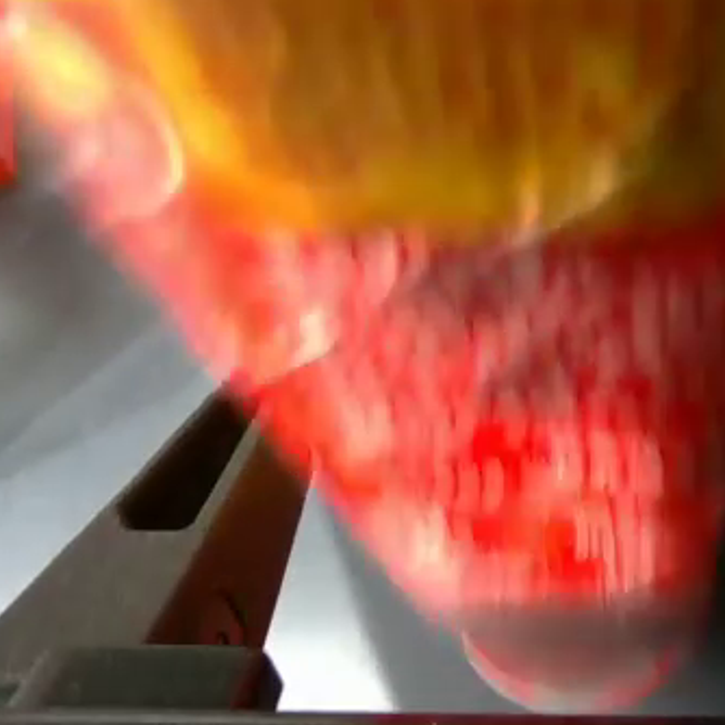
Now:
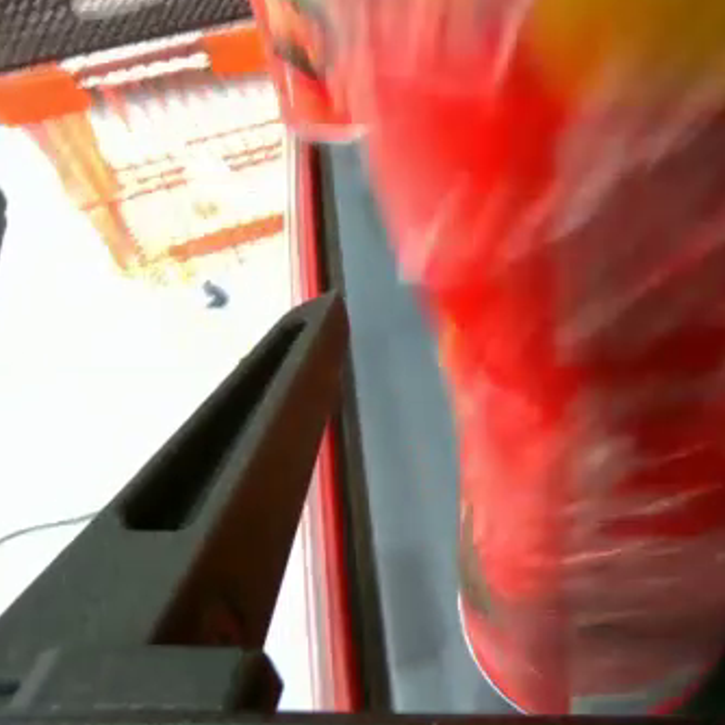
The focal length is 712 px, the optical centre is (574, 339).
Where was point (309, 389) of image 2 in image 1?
on the gripper
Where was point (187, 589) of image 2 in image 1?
on the gripper
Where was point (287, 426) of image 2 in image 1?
on the gripper
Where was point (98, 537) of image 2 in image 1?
on the gripper
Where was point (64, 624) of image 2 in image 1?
on the gripper
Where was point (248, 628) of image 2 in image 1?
on the gripper
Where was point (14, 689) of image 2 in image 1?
on the gripper
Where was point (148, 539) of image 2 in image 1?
on the gripper
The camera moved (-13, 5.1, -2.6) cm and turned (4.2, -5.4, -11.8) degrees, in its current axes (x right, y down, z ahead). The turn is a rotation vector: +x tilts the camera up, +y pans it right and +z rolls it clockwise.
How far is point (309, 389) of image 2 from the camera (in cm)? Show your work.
In image 1: it moves with the camera, so can't triangulate
Depth ≈ 10.4 cm
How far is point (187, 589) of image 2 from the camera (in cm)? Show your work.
In image 1: it moves with the camera, so can't triangulate
Depth ≈ 7.1 cm
